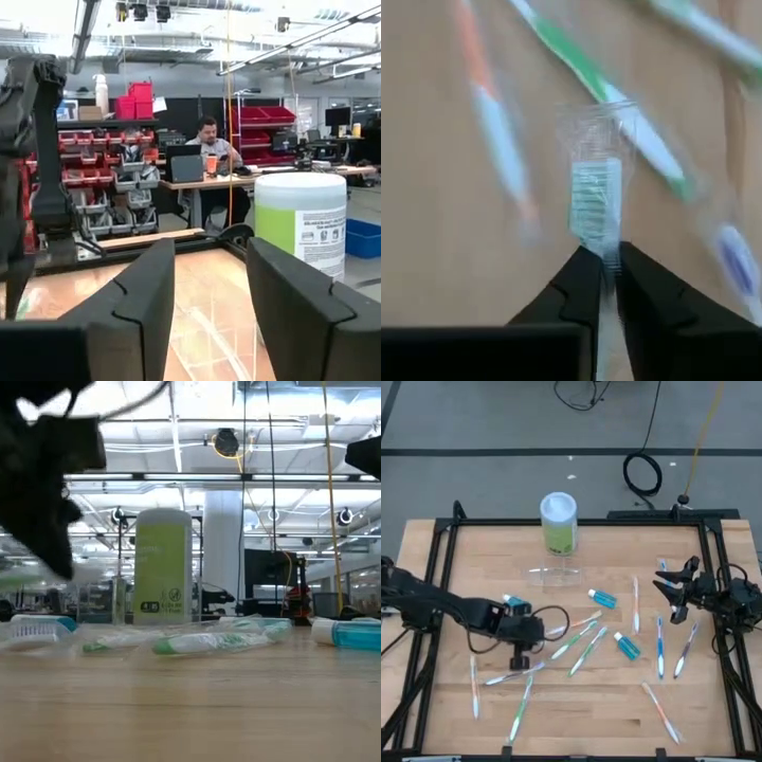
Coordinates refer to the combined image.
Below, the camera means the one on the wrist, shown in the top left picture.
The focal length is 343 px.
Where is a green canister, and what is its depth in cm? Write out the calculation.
Position in the image: (309, 229)
Endpoints: (254, 227), (345, 227)
Span in the image = 345 - 254 = 91 px
Real span ~ 10.1 cm
Distance from the camera = focal length * real span / span in the image = 343 * 10.1 / 91 = 38.1 cm
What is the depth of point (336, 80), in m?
5.512
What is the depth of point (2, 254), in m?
0.383
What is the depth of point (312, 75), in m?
5.518
